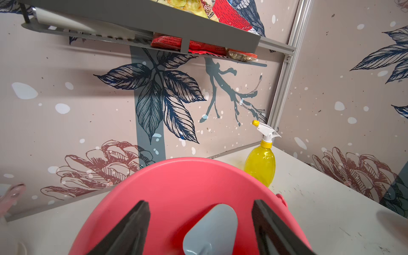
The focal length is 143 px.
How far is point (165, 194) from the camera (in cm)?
22.2
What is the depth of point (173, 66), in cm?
43.5
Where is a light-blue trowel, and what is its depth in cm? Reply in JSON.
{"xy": [211, 229], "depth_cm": 22.6}
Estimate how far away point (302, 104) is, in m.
0.655
